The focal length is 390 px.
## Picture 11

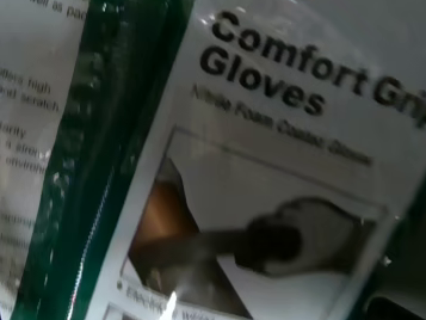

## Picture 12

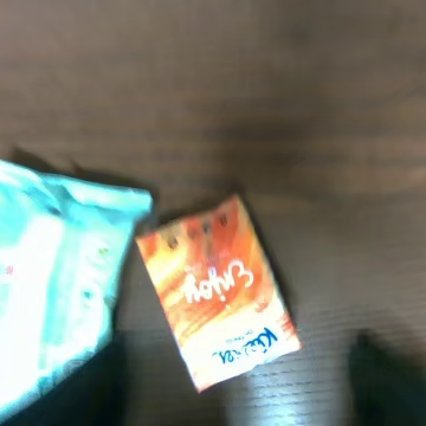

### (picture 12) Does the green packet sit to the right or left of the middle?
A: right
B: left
B

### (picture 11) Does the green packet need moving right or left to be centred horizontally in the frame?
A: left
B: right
A

